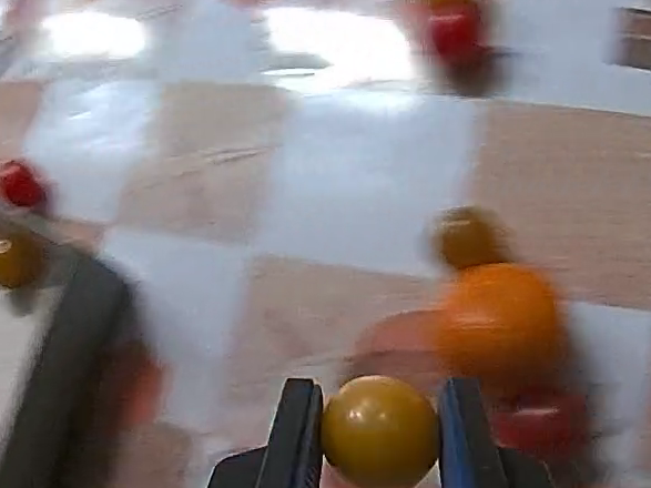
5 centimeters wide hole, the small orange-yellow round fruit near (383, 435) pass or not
yes
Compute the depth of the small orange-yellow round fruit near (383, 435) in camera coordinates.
10.6 centimeters
